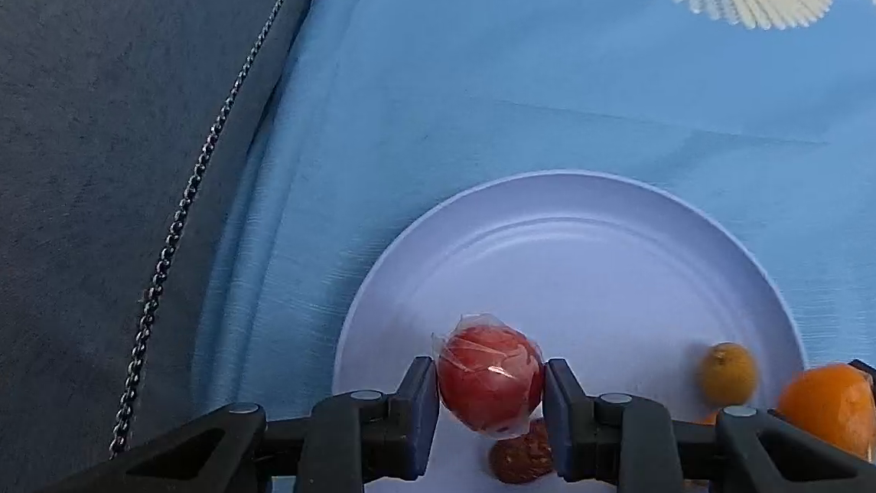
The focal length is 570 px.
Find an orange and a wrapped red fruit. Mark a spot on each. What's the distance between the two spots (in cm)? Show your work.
Orange: pixel (828, 408), depth ≈ 14.3 cm
Wrapped red fruit: pixel (490, 377), depth ≈ 13.6 cm
Difference across the image ≈ 10.3 cm
Depth difference = 14.3 - 13.6 = 0.7 cm
Total distance = sqrt(difference across the image^2 + depth difference^2) = sqrt(10.3^2 + 0.7^2) = 10.3 cm
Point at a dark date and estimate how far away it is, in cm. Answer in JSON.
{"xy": [520, 461], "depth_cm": 20.0}
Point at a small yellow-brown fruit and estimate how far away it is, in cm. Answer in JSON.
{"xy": [727, 373], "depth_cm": 22.0}
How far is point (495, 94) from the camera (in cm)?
31.6
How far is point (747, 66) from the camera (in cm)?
35.0
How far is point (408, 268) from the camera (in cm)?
23.7
